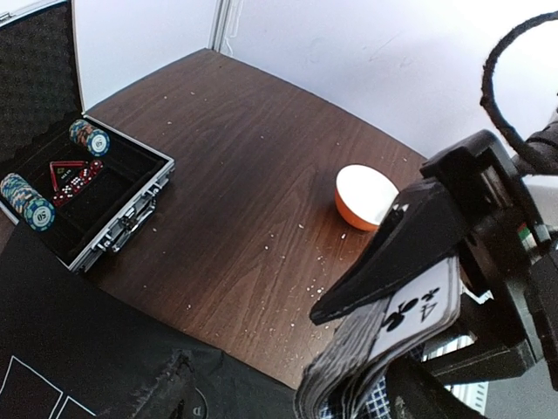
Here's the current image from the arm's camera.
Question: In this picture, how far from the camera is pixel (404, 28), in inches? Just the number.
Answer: 20.6

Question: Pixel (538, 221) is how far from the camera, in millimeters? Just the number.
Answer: 80

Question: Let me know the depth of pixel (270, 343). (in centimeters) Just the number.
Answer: 31.8

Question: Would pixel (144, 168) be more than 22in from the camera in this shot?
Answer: No.

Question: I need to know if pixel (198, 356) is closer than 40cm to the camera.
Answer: Yes.

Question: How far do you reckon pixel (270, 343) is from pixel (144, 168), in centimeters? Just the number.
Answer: 28.9

